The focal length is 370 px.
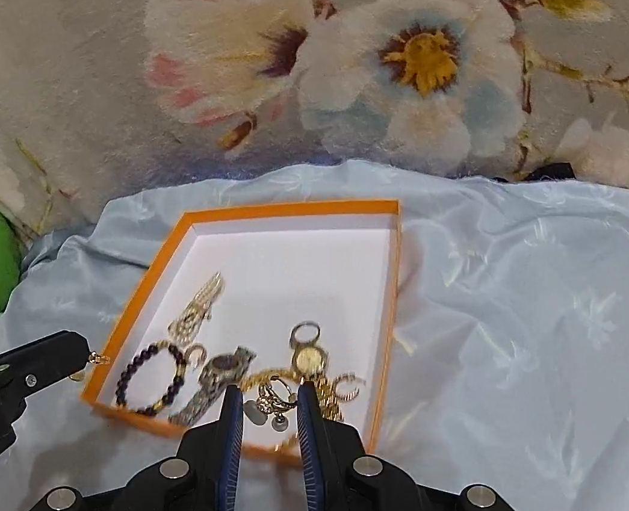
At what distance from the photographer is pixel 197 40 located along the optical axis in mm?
288

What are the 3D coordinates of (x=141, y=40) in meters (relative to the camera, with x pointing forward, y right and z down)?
(0.286, -0.154, -0.212)

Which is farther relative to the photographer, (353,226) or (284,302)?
(353,226)

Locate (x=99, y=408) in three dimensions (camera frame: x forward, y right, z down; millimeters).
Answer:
(217, -153, 107)

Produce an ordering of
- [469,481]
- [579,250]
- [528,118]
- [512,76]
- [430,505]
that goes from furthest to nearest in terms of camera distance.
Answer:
[528,118] → [512,76] → [579,250] → [469,481] → [430,505]

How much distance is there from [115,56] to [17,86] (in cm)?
15.0

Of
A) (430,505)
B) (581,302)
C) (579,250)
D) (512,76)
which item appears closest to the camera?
(430,505)

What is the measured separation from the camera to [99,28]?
0.27 m

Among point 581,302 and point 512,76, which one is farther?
point 512,76

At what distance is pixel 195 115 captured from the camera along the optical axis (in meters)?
0.35

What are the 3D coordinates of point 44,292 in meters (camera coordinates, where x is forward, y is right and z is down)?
(0.377, -0.337, 0.037)

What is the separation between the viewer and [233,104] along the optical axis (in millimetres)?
339

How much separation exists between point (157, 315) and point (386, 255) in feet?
0.65

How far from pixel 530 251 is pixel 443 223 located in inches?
3.04

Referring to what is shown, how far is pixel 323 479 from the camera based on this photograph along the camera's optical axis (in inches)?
2.87

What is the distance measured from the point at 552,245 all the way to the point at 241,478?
289 mm

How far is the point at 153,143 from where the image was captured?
0.38 metres

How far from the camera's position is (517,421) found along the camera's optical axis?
0.18m

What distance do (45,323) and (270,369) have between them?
285 mm

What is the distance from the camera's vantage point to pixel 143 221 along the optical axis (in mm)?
371

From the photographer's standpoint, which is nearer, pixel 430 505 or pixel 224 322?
pixel 430 505

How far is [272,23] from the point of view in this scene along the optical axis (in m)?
0.28

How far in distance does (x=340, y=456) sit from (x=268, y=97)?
1.070 feet
